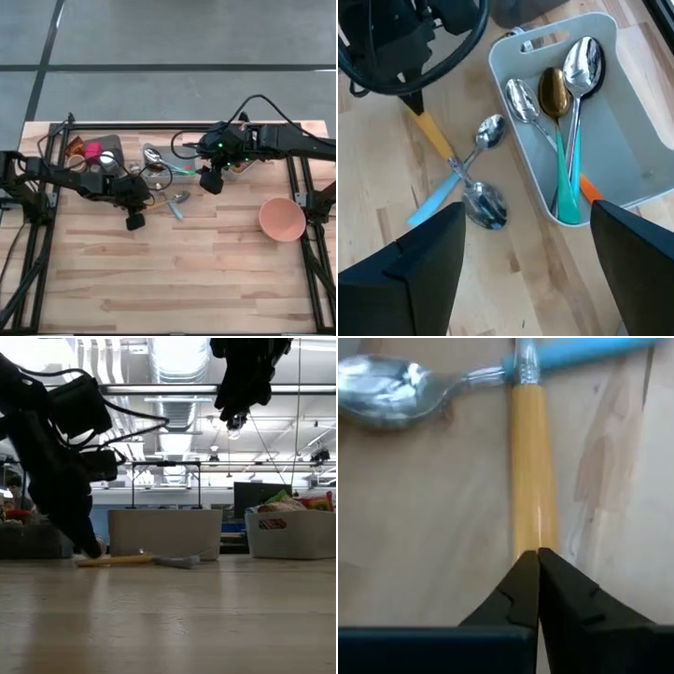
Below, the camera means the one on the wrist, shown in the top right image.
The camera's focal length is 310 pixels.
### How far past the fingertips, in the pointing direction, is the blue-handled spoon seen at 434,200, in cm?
20.9 cm

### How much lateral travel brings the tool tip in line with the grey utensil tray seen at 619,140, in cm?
right 11.9 cm

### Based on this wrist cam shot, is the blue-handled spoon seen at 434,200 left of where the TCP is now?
yes

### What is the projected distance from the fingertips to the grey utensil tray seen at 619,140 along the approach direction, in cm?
24.4 cm

